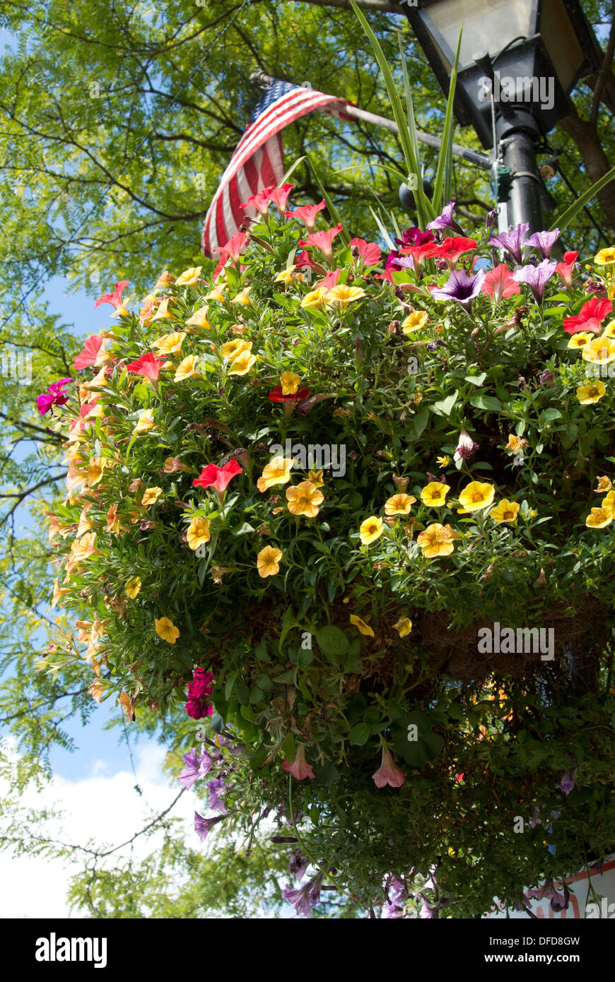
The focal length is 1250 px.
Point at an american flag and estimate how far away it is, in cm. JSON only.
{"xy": [259, 155], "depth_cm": 345.6}
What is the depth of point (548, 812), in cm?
192.5
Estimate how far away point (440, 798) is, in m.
1.927
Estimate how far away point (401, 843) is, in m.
1.926
